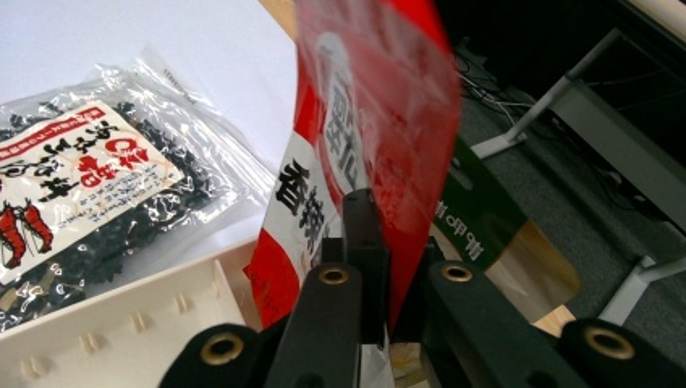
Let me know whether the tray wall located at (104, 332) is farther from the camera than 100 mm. Yes
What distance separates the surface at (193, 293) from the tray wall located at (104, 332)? Around 51 mm.
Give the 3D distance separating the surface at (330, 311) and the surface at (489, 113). Just about 1910 mm.
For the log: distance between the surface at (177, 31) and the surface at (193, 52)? It's about 36 mm.
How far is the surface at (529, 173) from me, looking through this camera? 1598 mm.
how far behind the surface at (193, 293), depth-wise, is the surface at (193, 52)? About 146 mm further away.
